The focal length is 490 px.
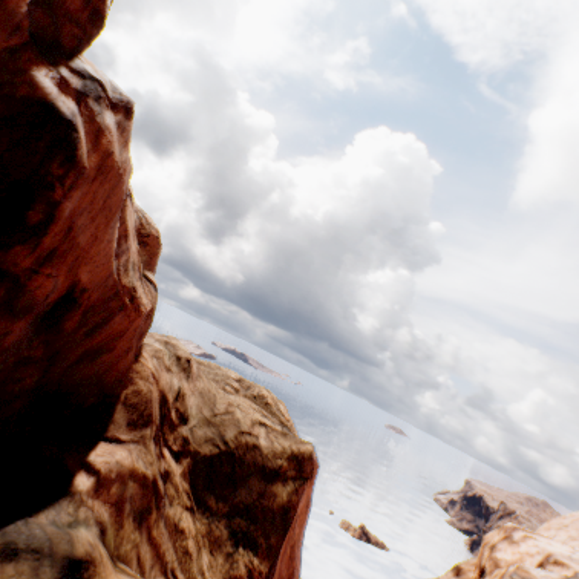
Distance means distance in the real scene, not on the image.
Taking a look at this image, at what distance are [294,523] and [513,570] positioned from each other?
22112 millimetres

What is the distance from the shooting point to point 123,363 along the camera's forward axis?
36.4ft

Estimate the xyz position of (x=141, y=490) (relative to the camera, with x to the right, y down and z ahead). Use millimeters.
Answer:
(-2844, 3819, 9437)

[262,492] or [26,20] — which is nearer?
[26,20]

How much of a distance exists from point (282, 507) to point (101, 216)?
948 cm

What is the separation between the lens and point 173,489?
38.5 feet

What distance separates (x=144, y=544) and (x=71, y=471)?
7.33ft

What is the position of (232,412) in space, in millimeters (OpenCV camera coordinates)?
(-1872, 3888, 15775)

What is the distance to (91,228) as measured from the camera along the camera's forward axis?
25.7 feet

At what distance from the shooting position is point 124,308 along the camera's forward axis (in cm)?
994

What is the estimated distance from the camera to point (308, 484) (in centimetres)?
1524

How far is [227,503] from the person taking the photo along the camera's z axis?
42.6ft

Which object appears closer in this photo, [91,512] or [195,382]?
[91,512]

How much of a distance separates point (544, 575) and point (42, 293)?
106ft

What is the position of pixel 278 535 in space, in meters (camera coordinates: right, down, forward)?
(-0.34, 6.30, 13.05)

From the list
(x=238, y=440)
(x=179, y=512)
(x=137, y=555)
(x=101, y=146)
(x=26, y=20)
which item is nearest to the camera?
(x=26, y=20)

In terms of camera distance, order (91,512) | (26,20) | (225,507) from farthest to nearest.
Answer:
(225,507) → (91,512) → (26,20)

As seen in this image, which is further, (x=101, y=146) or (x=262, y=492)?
(x=262, y=492)

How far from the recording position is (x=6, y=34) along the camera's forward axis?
5.31m

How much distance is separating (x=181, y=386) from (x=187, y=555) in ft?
15.9

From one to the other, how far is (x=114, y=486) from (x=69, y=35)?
7595 mm

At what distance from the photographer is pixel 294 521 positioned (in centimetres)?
1463

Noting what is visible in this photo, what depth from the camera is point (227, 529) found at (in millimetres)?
12451
